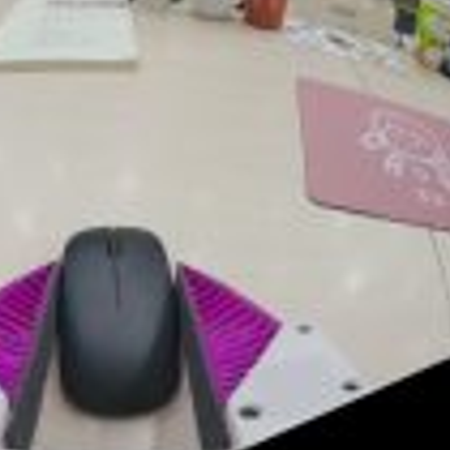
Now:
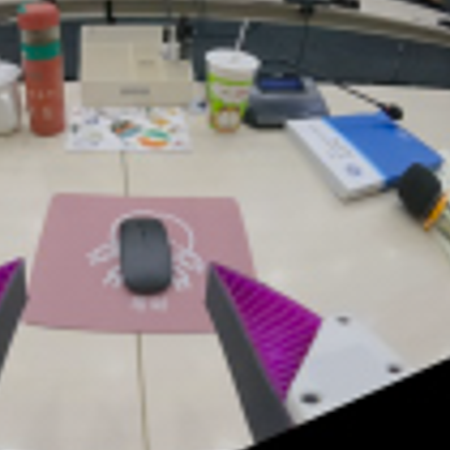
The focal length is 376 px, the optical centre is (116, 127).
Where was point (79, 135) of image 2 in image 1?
[298, 36]
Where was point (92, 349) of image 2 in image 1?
[395, 240]
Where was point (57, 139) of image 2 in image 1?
[277, 34]
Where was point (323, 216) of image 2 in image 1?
out of view
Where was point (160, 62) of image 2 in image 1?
out of view
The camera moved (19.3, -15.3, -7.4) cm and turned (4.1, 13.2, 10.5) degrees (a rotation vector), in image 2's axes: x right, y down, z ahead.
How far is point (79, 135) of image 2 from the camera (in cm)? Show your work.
In image 1: (298, 36)
Lens distortion: too large to triangulate
Depth by eye ≈ 65.4 cm
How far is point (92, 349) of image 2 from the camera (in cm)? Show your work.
In image 1: (395, 240)
Lens distortion: too large to triangulate
Depth by eye ≈ 32.4 cm
